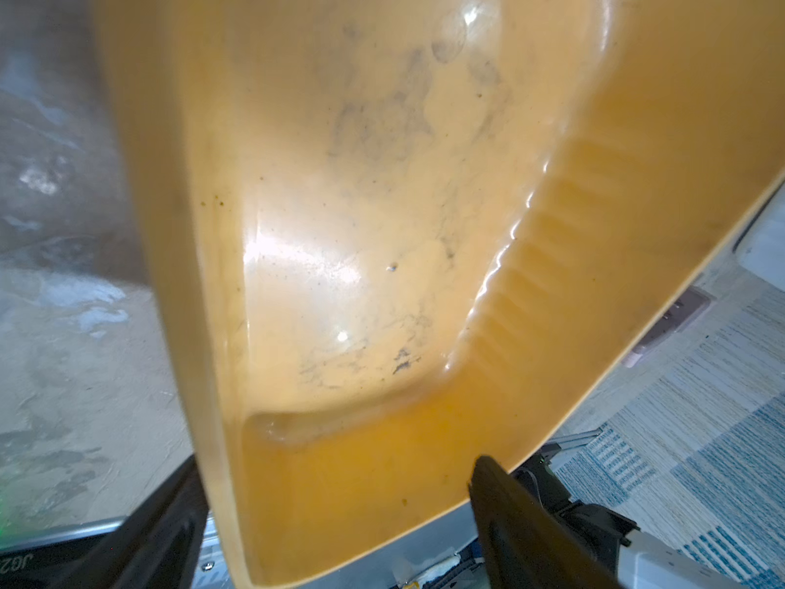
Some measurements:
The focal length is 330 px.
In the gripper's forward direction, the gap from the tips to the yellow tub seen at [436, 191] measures 6.9 centimeters.
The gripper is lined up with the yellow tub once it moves 3.4 centimeters to the right and 6.1 centimeters up.
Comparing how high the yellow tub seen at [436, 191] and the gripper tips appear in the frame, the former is higher.
